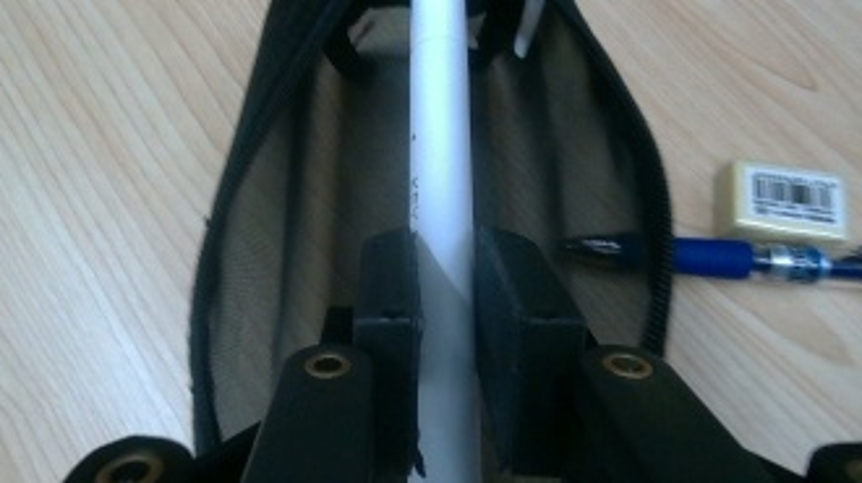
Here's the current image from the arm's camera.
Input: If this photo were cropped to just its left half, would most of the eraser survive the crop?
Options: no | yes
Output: no
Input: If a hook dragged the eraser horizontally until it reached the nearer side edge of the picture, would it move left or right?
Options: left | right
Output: right
